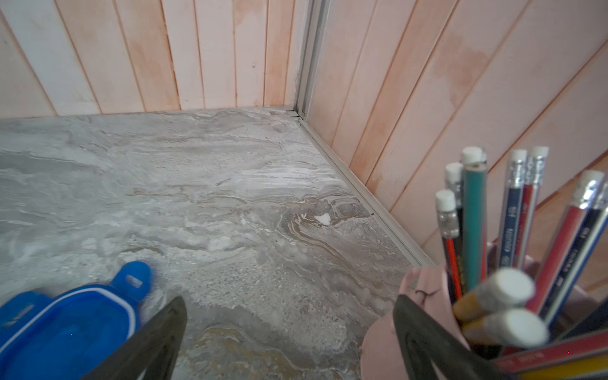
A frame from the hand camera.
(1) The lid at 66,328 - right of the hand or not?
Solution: No.
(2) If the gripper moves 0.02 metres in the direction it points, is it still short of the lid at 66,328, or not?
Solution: Yes.
